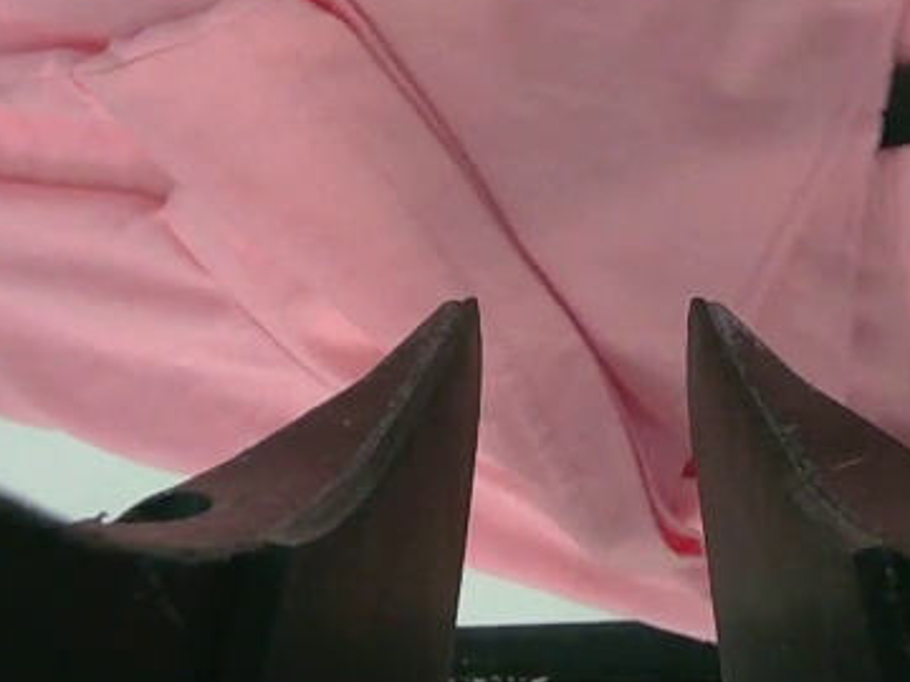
Is it true that advancing the gripper 20 cm would make its fingertips overshoot the cloth at pixel (233,21)?
=> Yes.
To align with the stationary gripper, must the cloth at pixel (233,21) move right?
=> Yes.
